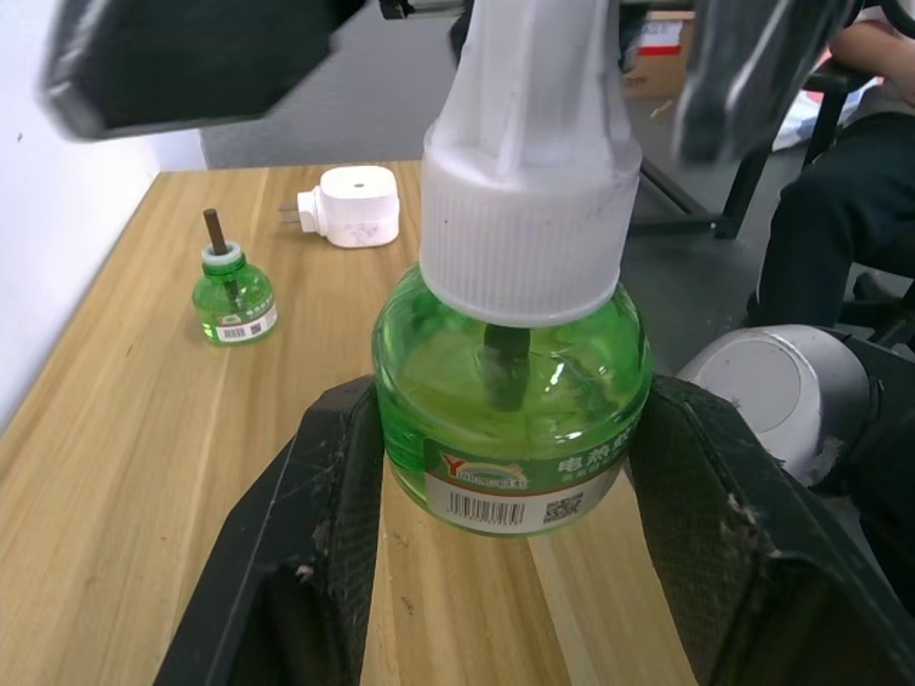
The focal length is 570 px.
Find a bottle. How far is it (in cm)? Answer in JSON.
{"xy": [233, 293], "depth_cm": 30.6}
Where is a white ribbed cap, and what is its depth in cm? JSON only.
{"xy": [532, 160], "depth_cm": 5.7}
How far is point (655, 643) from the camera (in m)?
0.191
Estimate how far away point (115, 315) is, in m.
0.338
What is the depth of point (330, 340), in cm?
32.1
